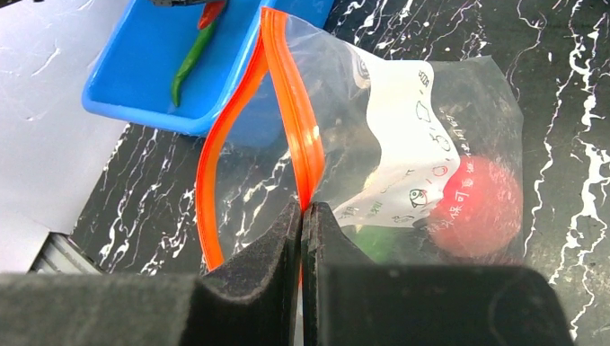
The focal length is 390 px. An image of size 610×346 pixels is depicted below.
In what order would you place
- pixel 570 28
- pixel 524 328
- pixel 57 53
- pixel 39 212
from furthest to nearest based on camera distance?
pixel 39 212
pixel 57 53
pixel 570 28
pixel 524 328

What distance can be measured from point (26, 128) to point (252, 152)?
0.41 metres

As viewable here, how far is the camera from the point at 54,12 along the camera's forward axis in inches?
24.52

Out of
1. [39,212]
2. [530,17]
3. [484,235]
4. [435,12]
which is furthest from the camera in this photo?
[39,212]

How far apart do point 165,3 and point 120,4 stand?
272 millimetres

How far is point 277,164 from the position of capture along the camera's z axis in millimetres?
477

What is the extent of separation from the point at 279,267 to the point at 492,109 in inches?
13.50

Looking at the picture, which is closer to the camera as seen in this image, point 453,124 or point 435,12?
point 453,124

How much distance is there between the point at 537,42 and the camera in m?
0.36

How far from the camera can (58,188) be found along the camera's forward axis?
699 mm

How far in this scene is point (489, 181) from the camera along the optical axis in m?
0.34

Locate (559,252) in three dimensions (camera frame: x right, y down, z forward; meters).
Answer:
(0.203, 0.063, 0.299)

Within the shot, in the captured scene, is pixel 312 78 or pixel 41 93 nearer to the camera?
pixel 312 78

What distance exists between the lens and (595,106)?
0.32 m

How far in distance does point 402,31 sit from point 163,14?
38.0 centimetres

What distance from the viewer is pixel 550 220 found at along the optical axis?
30.9 cm

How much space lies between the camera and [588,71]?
13.00 inches

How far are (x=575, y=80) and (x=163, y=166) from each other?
54.3 centimetres

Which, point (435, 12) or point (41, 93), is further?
point (41, 93)

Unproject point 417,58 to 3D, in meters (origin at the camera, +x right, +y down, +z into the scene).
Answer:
(0.128, -0.130, 0.432)

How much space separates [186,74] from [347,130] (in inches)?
20.47

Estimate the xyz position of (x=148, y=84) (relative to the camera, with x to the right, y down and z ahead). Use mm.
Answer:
(-243, -139, 616)

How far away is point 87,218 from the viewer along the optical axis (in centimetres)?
67.8
